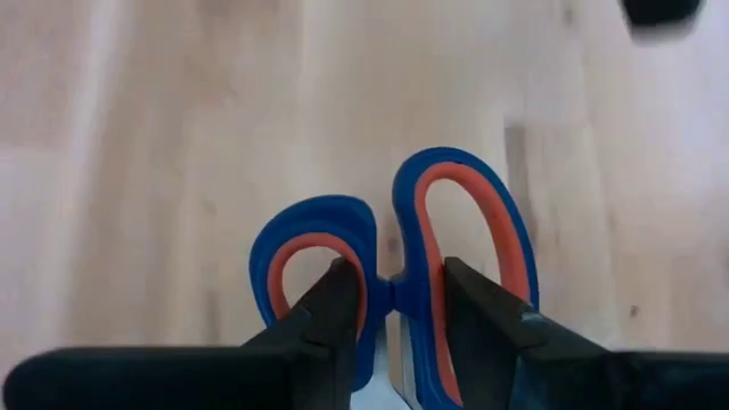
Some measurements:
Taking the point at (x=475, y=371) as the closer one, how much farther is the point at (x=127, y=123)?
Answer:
Roughly 0.062 meters farther from the camera.
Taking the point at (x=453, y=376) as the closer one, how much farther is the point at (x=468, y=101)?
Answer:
Roughly 0.066 meters farther from the camera.
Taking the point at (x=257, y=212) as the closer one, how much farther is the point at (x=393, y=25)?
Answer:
Roughly 0.021 meters farther from the camera.
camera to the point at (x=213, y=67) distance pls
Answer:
It's about 0.145 meters away.
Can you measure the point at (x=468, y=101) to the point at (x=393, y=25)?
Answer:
Around 0.047 meters.
